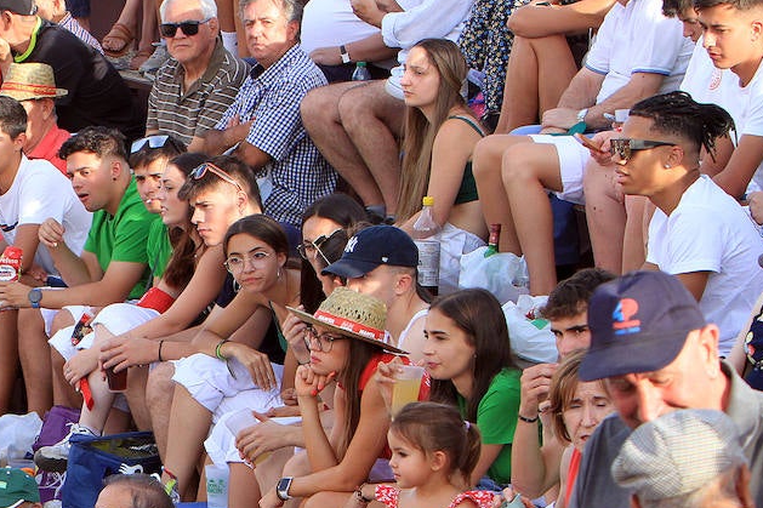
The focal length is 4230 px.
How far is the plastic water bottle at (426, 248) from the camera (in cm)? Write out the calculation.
Endpoints: (424, 196), (431, 289)
Physical size ≈ 32.6 cm
Apparent size = √((431 − 424)² + (289 − 196)²) = 93 px
Distance = focal length × physical size / apparent size = 4230 × 32.6 / 93 = 1482.8 cm
